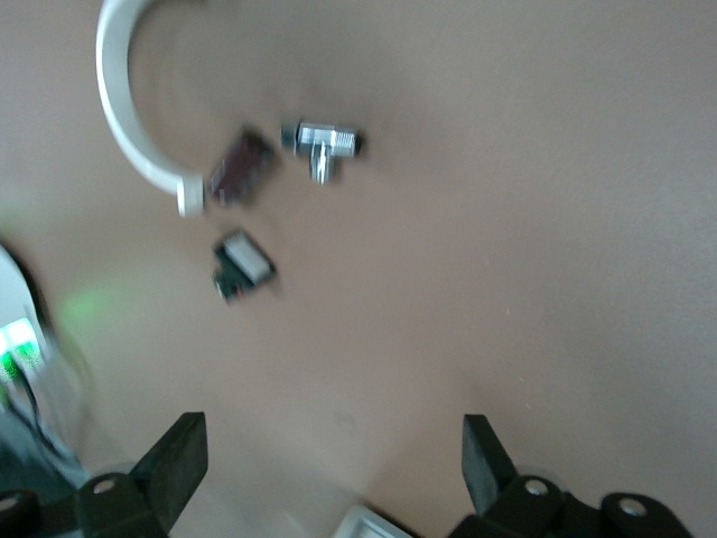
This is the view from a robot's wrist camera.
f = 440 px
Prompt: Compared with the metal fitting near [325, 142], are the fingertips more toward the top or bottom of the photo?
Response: bottom

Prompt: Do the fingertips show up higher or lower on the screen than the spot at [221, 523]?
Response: higher

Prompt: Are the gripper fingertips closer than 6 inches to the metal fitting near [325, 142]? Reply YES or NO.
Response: NO

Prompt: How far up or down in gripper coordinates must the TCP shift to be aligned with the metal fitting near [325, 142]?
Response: up: 5.6 inches

